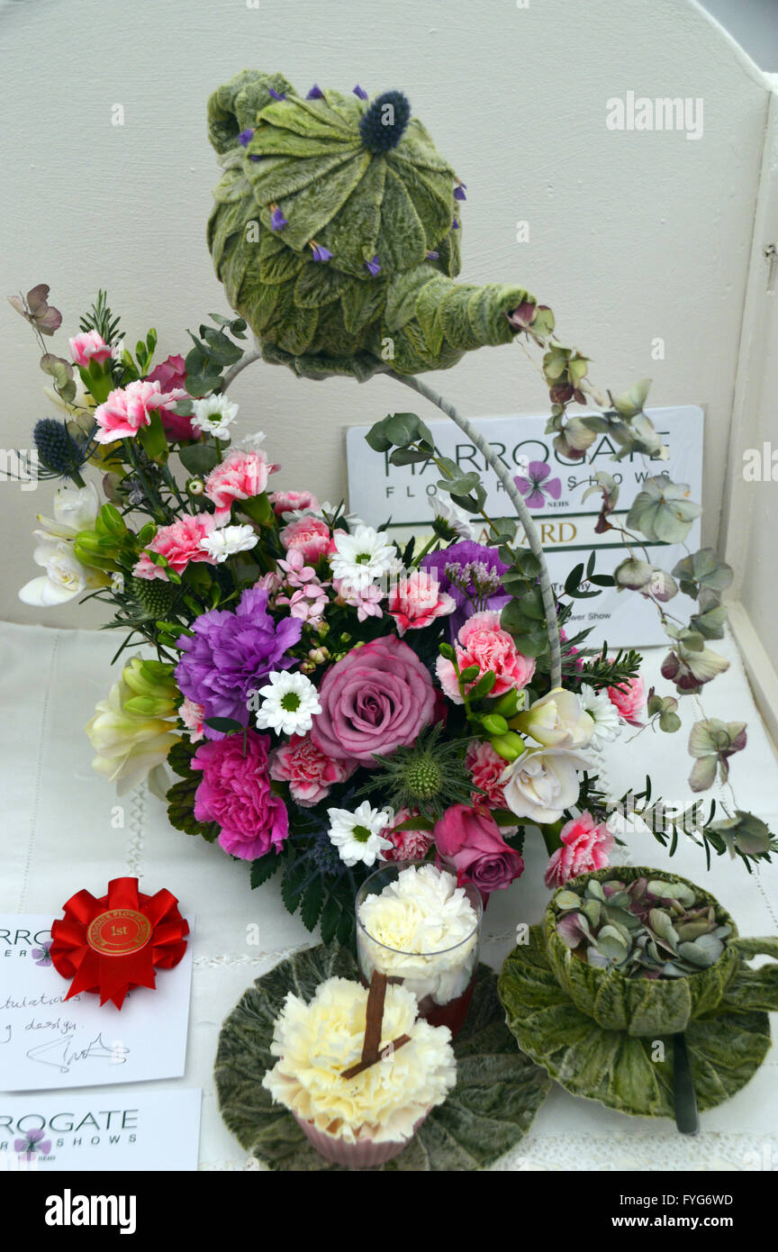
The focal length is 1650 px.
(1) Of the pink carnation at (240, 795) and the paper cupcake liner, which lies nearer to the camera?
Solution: the paper cupcake liner
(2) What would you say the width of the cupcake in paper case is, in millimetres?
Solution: 77 millimetres
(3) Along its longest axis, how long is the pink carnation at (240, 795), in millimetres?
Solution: 61 millimetres
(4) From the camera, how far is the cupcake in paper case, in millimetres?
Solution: 706 millimetres
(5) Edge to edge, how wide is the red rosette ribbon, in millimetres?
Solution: 69 millimetres
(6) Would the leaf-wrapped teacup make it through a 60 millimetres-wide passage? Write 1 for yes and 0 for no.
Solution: 0
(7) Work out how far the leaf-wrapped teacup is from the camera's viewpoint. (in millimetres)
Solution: 762 millimetres
